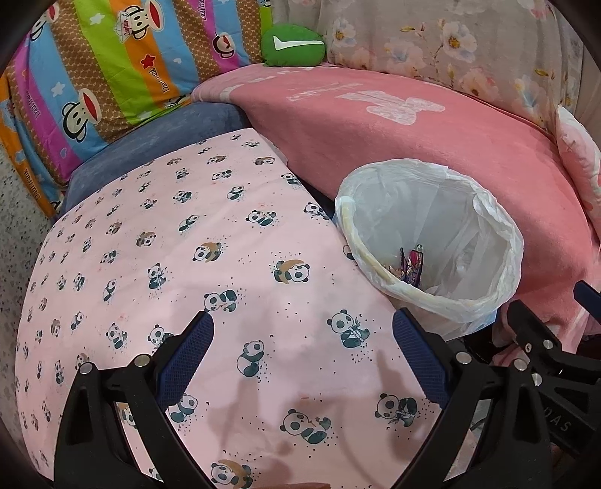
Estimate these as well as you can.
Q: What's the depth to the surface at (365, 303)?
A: Around 19.8 centimeters.
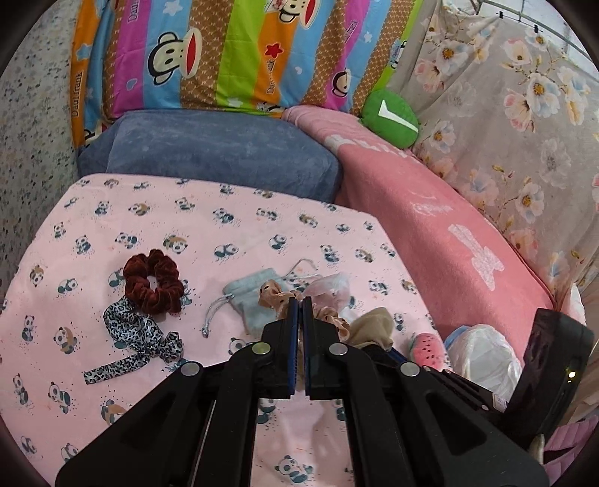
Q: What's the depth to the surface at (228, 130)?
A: Around 65.3 centimeters.
